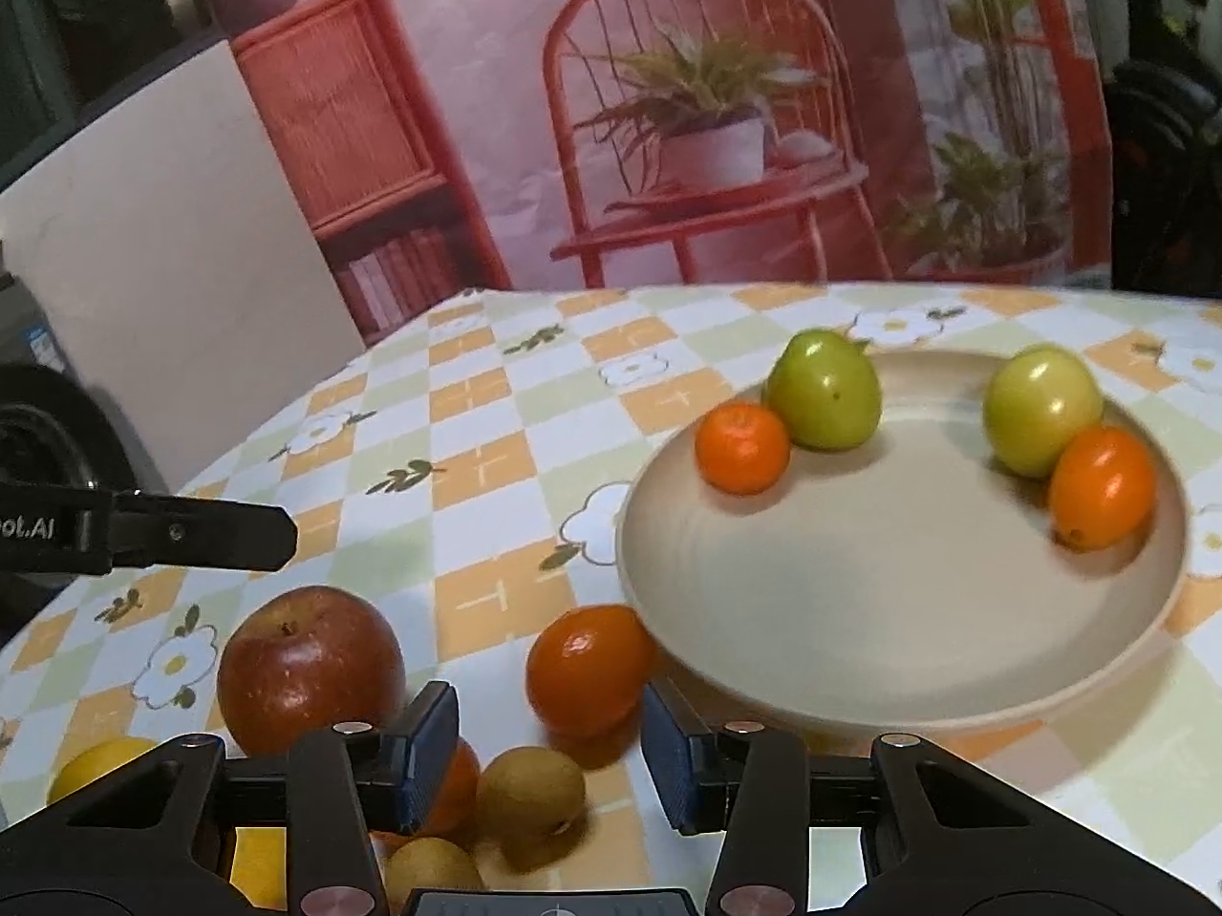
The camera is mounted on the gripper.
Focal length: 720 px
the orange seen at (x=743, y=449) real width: 3.7 centimetres.
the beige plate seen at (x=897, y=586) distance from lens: 20.7 centimetres.
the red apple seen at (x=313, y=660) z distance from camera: 19.7 centimetres.
